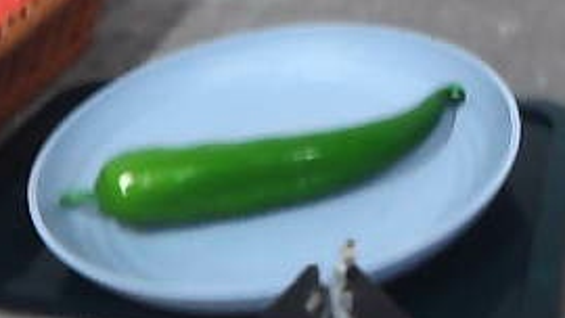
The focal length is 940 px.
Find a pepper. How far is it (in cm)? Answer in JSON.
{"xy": [275, 166], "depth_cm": 36.8}
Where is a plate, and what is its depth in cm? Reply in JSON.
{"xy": [254, 80], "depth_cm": 45.6}
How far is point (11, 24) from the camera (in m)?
0.44
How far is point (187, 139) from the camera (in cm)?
42.6
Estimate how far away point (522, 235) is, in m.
0.35
